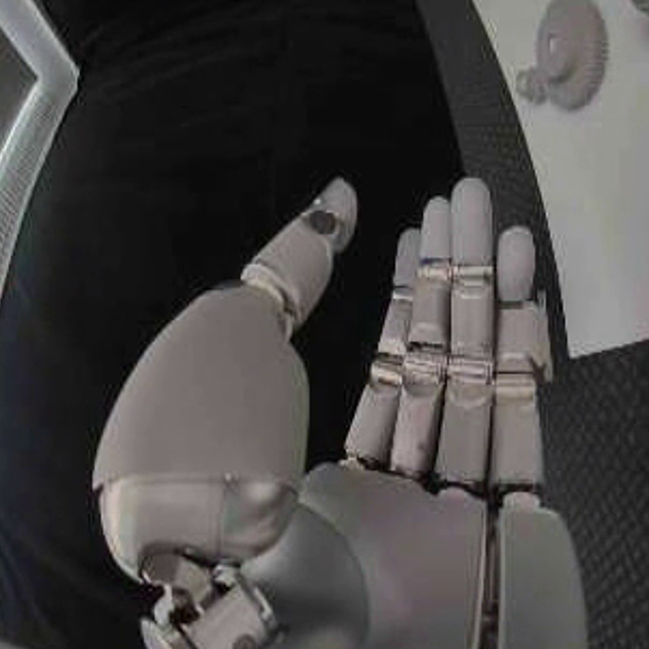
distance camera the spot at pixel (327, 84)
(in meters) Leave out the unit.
0.77
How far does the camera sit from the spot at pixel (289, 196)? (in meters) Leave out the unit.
0.72
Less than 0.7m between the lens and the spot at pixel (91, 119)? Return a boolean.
false
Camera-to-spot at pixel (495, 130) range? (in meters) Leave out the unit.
0.23
